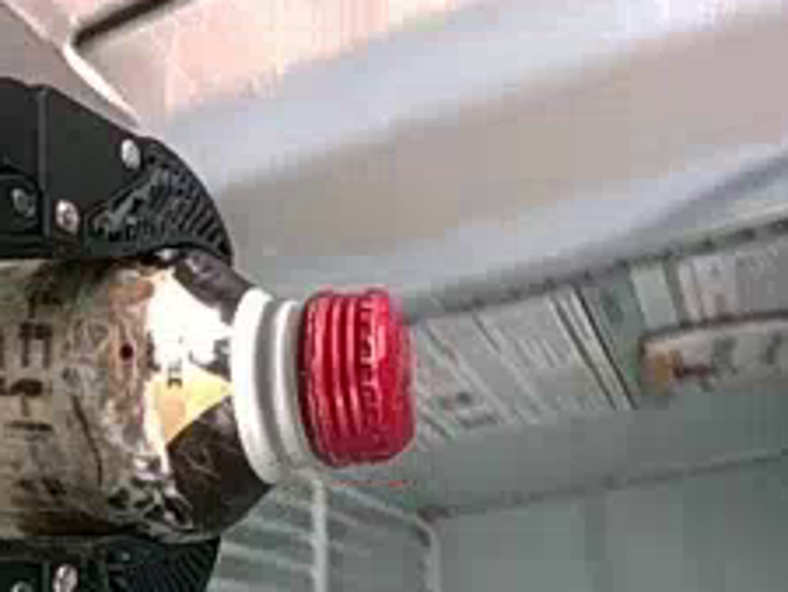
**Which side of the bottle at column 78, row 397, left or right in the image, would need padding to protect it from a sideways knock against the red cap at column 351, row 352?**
right

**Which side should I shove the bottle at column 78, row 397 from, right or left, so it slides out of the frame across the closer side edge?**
right

